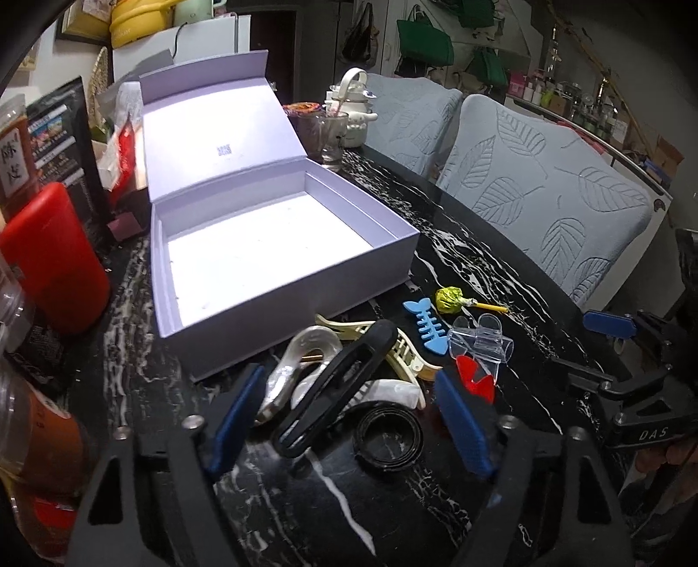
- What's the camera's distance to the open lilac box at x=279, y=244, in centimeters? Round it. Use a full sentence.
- The open lilac box at x=279, y=244 appears at a camera distance of 29 cm.
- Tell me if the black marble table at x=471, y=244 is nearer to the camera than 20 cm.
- nope
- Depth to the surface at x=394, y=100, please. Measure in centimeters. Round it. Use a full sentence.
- From the viewpoint of this photo, the surface at x=394, y=100 is 70 cm away.
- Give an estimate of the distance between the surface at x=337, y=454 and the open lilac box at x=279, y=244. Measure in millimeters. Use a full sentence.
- Measured in 3D, the distance from the surface at x=337, y=454 to the open lilac box at x=279, y=244 is 221 mm.
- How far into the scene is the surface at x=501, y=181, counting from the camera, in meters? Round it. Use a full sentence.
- The z-distance from the camera to the surface at x=501, y=181 is 0.43 m.
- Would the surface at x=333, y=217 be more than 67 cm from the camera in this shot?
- nope
